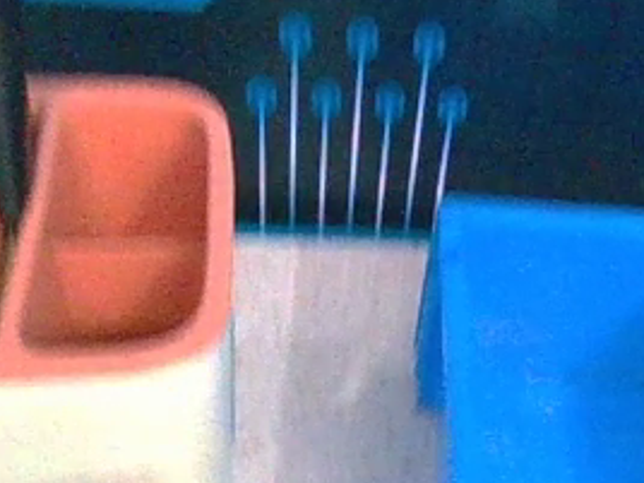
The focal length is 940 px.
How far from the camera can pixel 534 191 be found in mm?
598

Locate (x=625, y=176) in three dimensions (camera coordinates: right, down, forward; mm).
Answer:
(195, -42, 590)

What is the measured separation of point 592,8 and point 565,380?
0.675 ft

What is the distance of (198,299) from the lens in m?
0.29

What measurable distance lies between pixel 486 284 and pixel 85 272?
0.711ft

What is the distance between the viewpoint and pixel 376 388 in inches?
19.95

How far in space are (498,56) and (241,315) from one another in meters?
0.21

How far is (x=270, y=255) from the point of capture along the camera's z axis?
1.909 feet

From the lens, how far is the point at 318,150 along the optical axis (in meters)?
0.58

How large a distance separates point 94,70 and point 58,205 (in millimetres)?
248

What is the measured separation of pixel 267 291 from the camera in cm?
55.9

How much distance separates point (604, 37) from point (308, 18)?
0.17 m

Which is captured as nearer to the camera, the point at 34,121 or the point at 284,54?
the point at 34,121

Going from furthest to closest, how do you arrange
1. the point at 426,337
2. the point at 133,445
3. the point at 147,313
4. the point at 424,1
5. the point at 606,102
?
1. the point at 606,102
2. the point at 424,1
3. the point at 426,337
4. the point at 147,313
5. the point at 133,445

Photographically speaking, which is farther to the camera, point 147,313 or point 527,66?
point 527,66

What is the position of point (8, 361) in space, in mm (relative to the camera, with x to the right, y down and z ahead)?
(-80, 32, 251)

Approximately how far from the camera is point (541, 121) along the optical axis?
1.852ft

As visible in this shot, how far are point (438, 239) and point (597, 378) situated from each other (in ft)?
0.47

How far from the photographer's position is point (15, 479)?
0.28m

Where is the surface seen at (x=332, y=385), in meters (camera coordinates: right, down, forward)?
(0.006, 0.079, 0.507)

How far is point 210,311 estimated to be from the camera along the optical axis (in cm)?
26.7

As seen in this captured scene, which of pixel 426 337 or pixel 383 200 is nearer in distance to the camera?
pixel 426 337

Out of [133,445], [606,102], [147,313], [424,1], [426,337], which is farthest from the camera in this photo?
[606,102]
